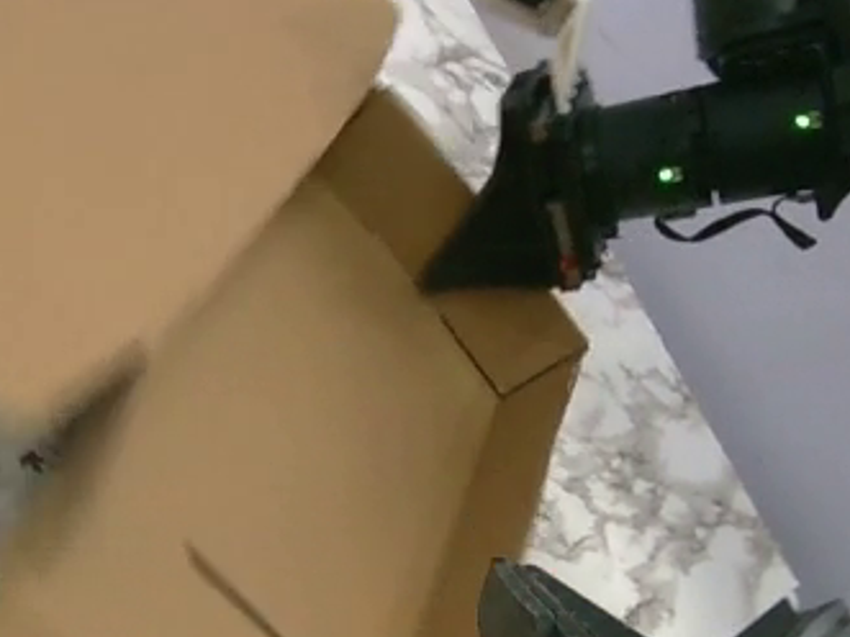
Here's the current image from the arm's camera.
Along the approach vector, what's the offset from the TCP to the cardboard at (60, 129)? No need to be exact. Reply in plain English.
234 millimetres more.
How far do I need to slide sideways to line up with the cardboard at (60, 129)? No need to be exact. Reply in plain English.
Close to 70 millimetres left.
